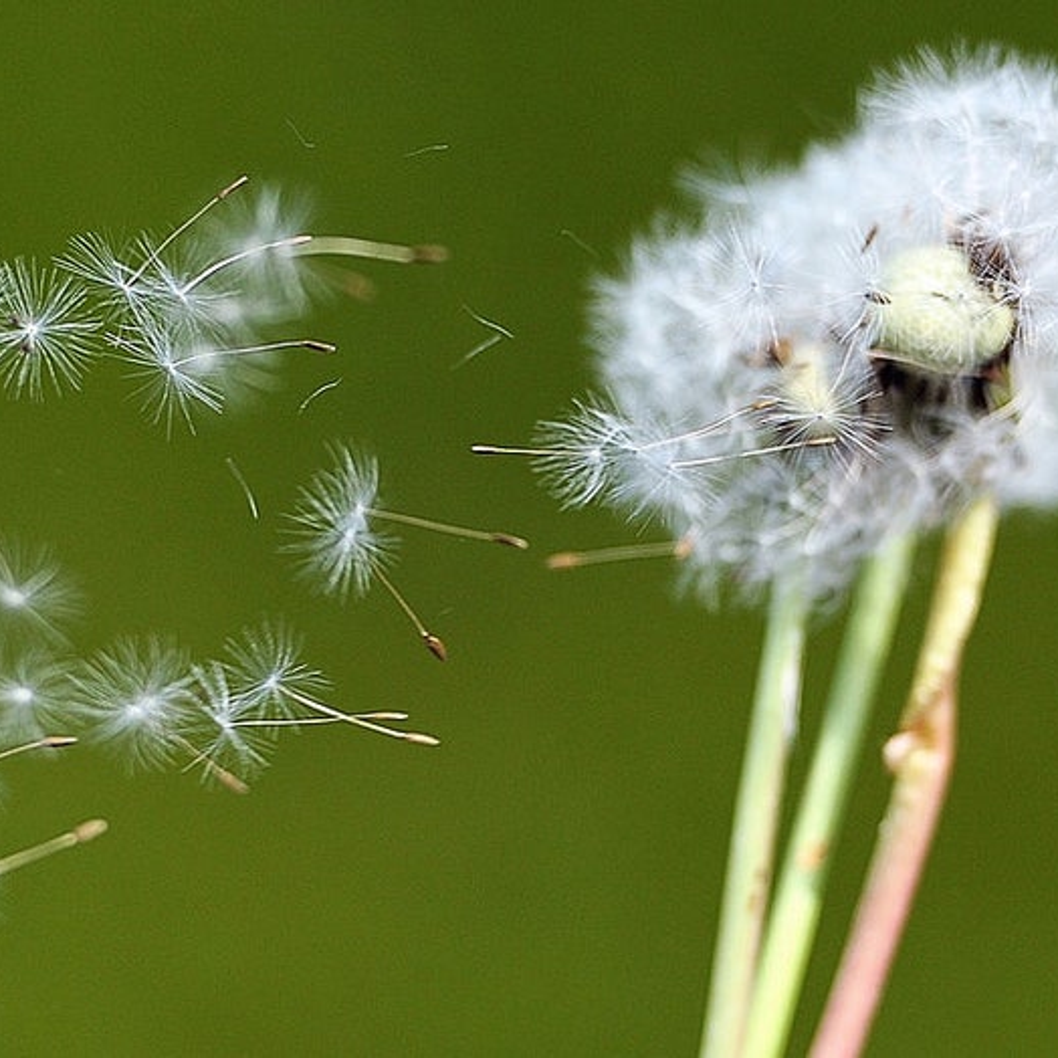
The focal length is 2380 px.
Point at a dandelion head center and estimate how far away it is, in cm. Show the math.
Pixel: (939, 311)
Edges: (883, 275), (1000, 352)
Apparent size = sqrt((1000 - 883)^2 + (352 - 275)^2) = 140 px
Physical size ≈ 1.0 cm
Distance = focal length * physical size / apparent size = 2380 * 1.0 / 140 = 17.0 cm
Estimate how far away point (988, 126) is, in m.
0.189
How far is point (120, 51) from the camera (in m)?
0.253
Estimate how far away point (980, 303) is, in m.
0.171
